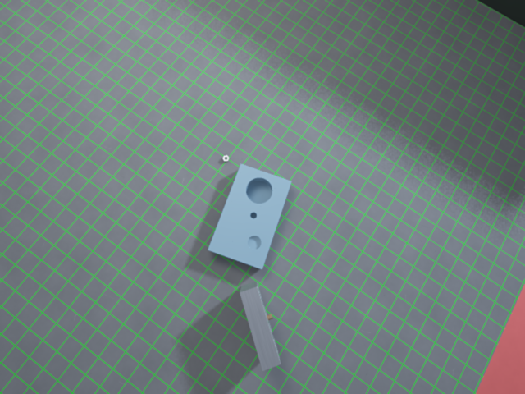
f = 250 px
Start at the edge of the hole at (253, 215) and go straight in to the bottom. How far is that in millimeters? approx. 10 mm
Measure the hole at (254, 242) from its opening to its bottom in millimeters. approx. 4 mm
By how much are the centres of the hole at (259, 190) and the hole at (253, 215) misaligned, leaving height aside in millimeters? approx. 43 mm
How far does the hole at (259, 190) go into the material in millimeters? approx. 21 mm
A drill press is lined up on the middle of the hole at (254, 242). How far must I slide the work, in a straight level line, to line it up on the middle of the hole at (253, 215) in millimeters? approx. 44 mm
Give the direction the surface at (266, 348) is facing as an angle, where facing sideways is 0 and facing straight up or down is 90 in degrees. approx. 90 degrees
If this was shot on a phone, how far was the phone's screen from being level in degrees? approx. 11 degrees
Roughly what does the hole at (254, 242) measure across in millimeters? approx. 22 mm
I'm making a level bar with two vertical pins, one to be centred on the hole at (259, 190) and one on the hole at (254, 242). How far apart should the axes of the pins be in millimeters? approx. 86 mm
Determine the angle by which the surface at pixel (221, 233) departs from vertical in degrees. approx. 90 degrees
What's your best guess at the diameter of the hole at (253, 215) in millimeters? approx. 11 mm
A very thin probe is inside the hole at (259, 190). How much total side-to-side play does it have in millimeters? approx. 45 mm
